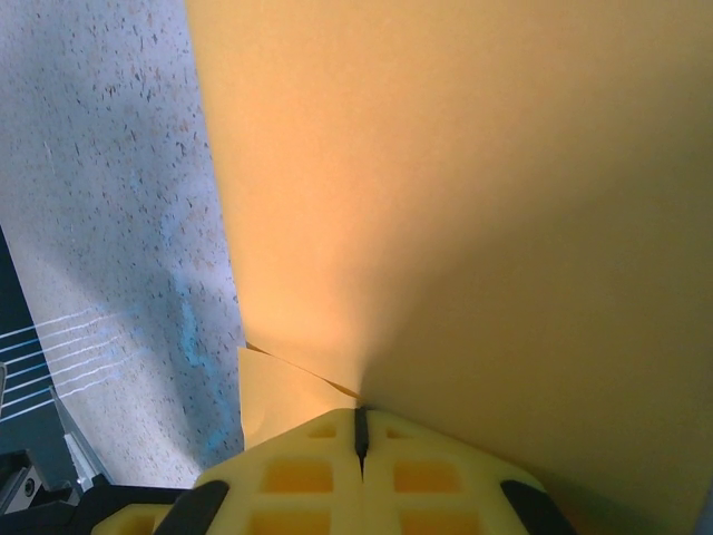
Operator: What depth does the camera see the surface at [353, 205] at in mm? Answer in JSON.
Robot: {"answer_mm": 77}
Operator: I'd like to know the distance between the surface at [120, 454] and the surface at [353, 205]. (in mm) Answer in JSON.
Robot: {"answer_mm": 353}
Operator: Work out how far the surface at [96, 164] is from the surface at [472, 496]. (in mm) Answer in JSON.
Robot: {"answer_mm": 189}
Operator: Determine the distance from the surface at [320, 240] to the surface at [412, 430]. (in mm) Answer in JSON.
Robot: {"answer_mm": 40}
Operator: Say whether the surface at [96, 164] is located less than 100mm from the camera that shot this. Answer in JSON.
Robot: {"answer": false}
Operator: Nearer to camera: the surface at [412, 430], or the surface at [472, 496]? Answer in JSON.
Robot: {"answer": "surface at [472, 496]"}
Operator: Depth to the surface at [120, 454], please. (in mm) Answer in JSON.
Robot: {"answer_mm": 336}
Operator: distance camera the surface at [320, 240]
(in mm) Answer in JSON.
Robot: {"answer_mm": 86}
